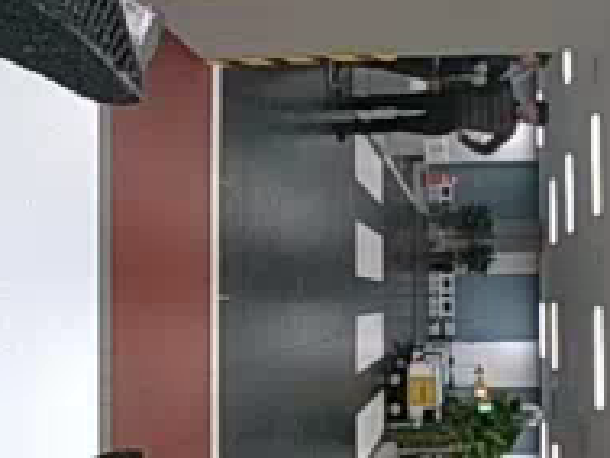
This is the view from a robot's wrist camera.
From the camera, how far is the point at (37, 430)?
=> 1.7 ft
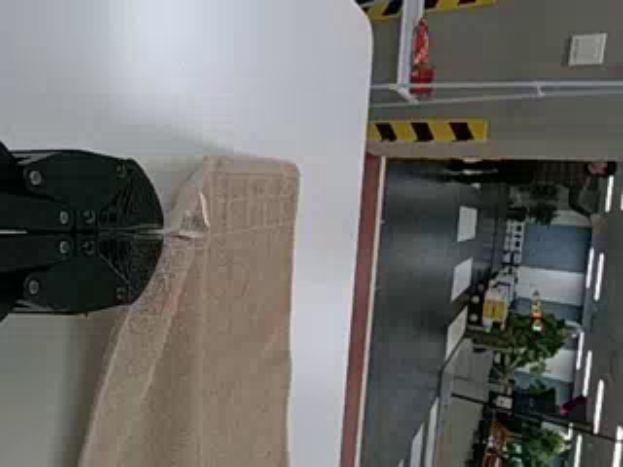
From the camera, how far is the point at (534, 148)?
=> 7.1 ft
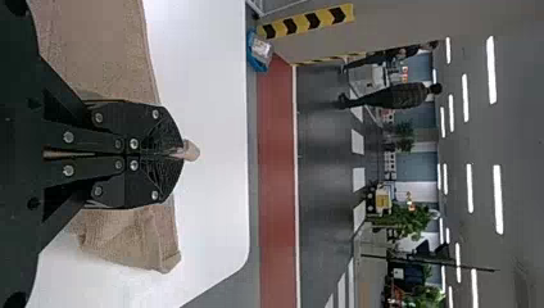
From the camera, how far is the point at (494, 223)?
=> 17.6 ft
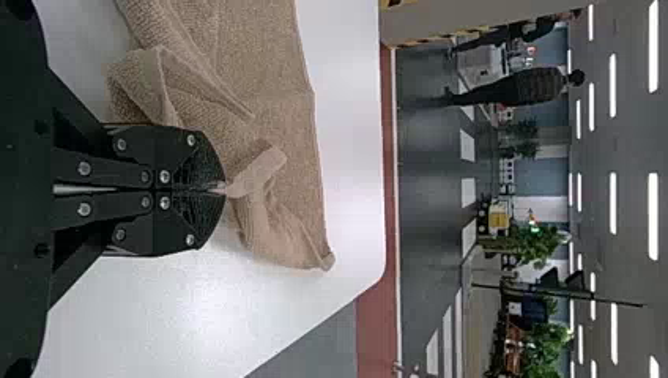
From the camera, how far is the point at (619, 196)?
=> 21.2 ft
